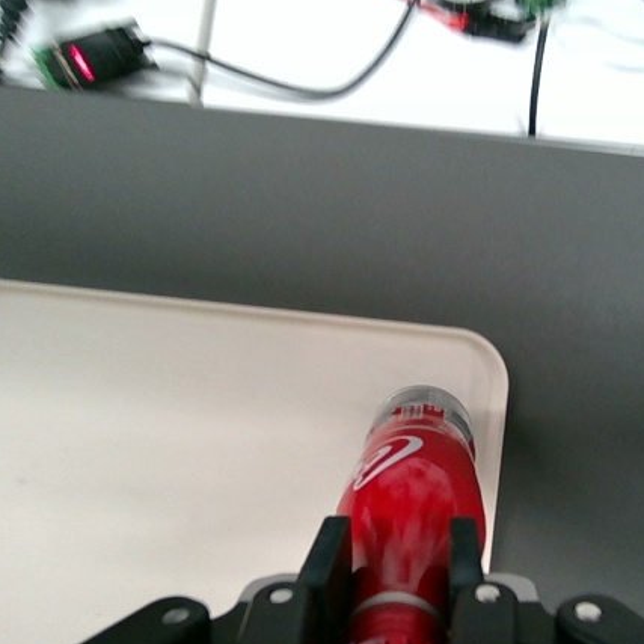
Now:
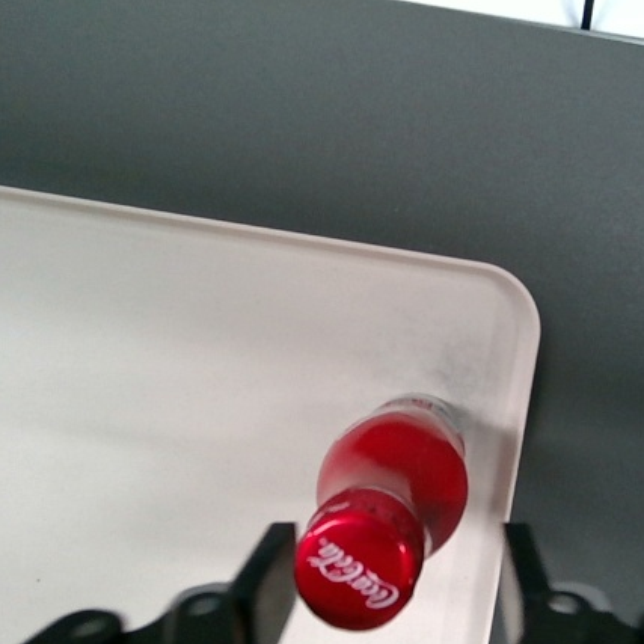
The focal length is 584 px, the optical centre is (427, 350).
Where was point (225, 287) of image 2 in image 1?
[249, 359]
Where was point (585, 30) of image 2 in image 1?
[532, 138]
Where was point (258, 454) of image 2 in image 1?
[281, 496]
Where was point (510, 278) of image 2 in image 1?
[481, 340]
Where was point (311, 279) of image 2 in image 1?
[319, 349]
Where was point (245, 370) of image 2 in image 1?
[268, 426]
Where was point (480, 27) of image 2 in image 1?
[447, 140]
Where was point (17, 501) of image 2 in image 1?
[81, 546]
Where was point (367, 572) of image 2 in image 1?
moved
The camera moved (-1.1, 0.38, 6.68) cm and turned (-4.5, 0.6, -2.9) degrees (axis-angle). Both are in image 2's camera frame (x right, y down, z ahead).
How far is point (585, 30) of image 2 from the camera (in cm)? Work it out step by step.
Match in image 1: (532, 138)
Lens distortion: small
With the camera's turn undone = (532, 138) rotated by (4.5, -0.6, 2.9) degrees = (541, 91)
Disparity in y = 91 - 30 = 61 px
Pixels from centre = 91 - 350 = -259 px
Depth = (focal length × move down - pixels from centre × move ahead) / disparity = (584 × 0.38 - (-259) × 6.68) / 61 = (221.92 - (-1730.12)) / 61 = 1952.04 / 61 = 32.0 cm
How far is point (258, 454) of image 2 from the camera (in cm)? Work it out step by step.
Match in image 1: (281, 496)
Lens distortion: small
With the camera's turn undone = (281, 496) rotated by (4.5, -0.6, 2.9) degrees = (271, 441)
Disparity in x = 271 - 258 = 13 px
Pixels from centre = 271 - 427 = -156 px
Depth = (focal length × move right - pixels from centre × move ahead) / disparity = (584 × (-1.1) - (-156) × 6.68) / 13 = (-642.4 - (-1042.08)) / 13 = 399.68 / 13 = 30.7 cm
